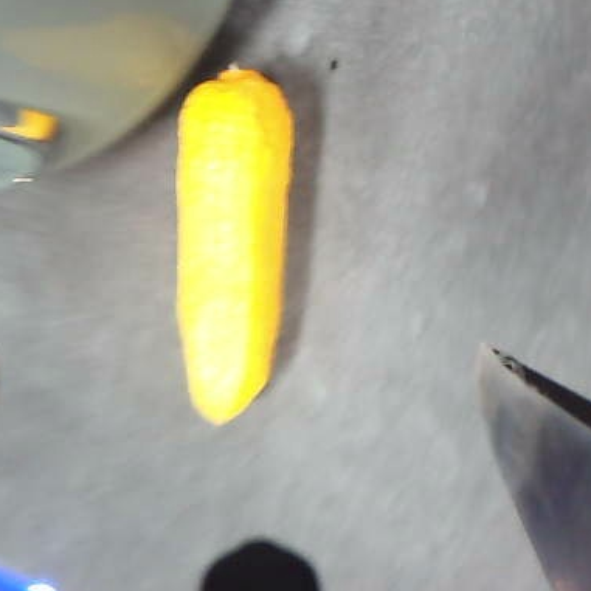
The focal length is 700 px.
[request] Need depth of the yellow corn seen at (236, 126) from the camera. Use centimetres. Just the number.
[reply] 26.2
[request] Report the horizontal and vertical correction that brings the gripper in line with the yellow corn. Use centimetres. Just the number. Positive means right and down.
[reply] (-0.6, -1.3)
